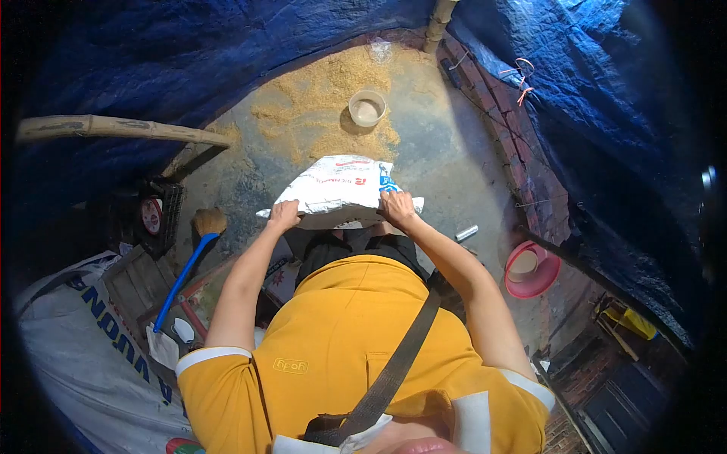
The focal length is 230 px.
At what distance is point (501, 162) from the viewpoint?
1.237 metres

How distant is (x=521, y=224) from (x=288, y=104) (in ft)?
5.312

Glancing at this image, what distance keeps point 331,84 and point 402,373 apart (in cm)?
128.6

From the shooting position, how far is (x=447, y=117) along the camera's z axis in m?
1.171

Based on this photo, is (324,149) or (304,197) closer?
(304,197)

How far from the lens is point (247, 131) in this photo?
112.1cm

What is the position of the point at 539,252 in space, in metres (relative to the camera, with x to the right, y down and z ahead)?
(1.264, 0.188, 1.290)

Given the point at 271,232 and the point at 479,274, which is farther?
the point at 271,232

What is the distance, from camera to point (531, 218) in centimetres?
126.5

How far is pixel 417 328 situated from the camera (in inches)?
9.50

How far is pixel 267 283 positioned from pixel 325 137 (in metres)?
0.879

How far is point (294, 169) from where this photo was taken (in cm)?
118.7

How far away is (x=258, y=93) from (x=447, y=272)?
1289 millimetres

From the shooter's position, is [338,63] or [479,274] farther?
[338,63]

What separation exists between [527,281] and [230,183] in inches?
83.47

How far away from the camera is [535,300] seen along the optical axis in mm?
1432

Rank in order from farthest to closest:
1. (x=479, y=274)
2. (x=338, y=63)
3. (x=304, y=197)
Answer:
(x=338, y=63), (x=304, y=197), (x=479, y=274)

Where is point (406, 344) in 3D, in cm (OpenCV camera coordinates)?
(4.7, 12.4, 21.9)

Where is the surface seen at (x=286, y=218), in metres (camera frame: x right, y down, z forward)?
(-0.183, -0.019, 0.549)

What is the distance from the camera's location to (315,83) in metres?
1.084

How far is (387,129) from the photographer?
1.163 metres

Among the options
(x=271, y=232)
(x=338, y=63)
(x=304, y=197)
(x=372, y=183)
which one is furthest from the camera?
(x=338, y=63)

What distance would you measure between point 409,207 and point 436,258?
0.156 meters
